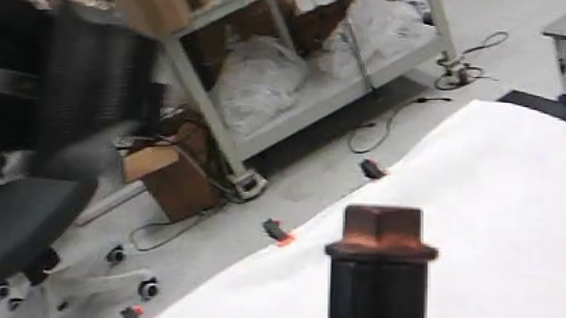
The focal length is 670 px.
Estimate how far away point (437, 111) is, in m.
2.29
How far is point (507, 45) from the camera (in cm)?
252.6
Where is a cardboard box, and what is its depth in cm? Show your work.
Pixel: (178, 185)
Endpoints: (160, 145), (198, 213)
Span in the image = √((198 - 160)² + (213 - 145)²) = 78 px
Real span ≈ 26.2 cm
Distance = focal length × real span / span in the image = 670 × 26.2 / 78 = 225.1 cm
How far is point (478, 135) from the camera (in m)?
0.71
